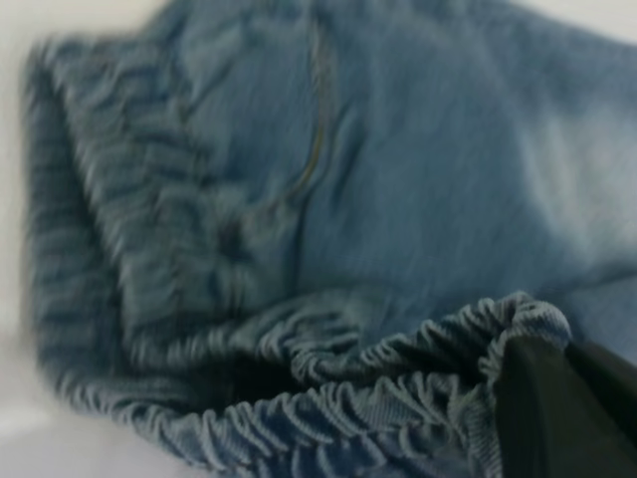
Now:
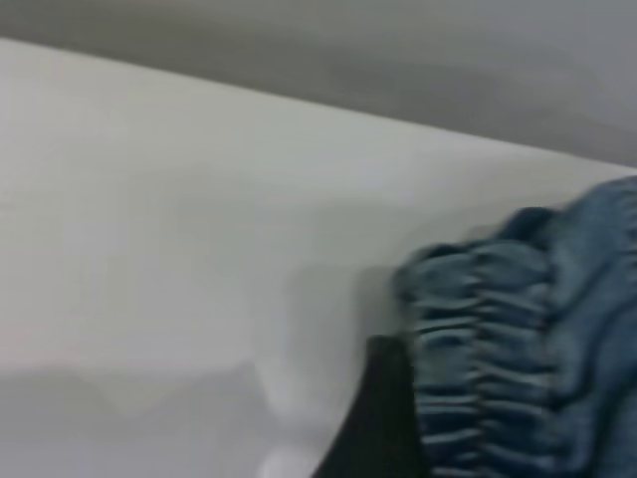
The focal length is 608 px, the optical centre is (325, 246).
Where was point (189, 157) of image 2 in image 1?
out of view
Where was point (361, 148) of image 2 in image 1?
out of view
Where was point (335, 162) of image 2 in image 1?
out of view
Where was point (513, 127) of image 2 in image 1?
out of view
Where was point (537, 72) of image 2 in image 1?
out of view
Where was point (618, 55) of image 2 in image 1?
out of view
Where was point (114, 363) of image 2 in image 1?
out of view
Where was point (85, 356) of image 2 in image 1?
out of view
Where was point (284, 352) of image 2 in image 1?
out of view
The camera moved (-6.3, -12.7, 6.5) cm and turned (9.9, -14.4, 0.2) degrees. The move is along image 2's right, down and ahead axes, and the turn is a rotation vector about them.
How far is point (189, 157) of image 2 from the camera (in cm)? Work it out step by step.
In image 1: out of view, so can't triangulate
Estimated depth ≈ 18.9 cm
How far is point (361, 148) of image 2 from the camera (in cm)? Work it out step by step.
In image 1: out of view, so can't triangulate
Estimated depth ≈ 21.7 cm
